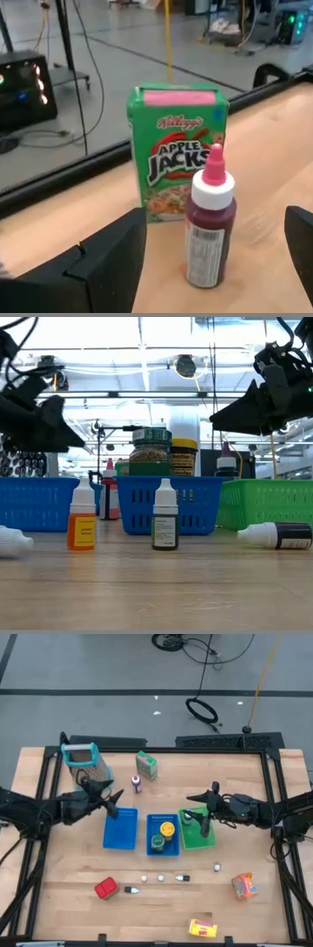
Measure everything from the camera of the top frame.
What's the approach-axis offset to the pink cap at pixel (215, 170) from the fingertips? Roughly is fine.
The axial distance from the jaws to the pink cap at pixel (215, 170) is 7 cm.
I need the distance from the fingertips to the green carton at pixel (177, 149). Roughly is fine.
Right now, the green carton at pixel (177, 149) is 14 cm from the gripper tips.
